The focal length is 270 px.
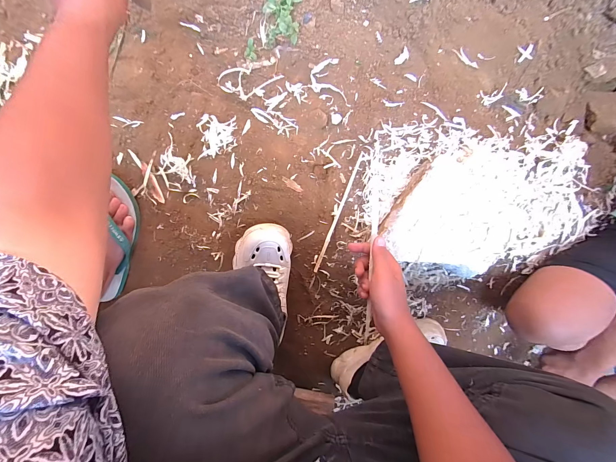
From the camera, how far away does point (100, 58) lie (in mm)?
285

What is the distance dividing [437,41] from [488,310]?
642 millimetres

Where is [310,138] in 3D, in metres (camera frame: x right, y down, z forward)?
(0.006, -0.192, 0.570)

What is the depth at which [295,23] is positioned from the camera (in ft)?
1.822

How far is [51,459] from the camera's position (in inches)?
4.47

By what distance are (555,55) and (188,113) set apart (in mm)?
891

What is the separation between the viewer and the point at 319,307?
0.641m

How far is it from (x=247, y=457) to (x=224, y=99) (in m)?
0.583

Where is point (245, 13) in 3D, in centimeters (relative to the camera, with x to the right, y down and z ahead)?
(-12.9, -45.0, 56.8)

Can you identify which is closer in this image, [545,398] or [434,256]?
[545,398]

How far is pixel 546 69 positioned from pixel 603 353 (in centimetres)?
67.9

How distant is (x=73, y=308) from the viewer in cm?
15.6

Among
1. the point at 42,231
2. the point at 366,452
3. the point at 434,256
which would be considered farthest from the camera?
the point at 434,256

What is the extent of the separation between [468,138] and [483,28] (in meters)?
0.272

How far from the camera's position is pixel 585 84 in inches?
26.25

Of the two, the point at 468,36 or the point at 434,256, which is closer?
the point at 434,256

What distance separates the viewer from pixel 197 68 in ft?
1.862

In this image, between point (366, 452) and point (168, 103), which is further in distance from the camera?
point (168, 103)

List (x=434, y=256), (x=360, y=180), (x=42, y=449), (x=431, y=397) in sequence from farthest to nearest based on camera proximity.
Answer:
1. (x=360, y=180)
2. (x=434, y=256)
3. (x=431, y=397)
4. (x=42, y=449)

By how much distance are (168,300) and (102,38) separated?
29.0 cm

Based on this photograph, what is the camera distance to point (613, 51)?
66.5 cm

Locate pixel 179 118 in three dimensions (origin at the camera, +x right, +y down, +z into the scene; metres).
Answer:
(-0.254, -0.221, 0.540)

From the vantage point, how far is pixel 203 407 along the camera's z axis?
0.560 ft
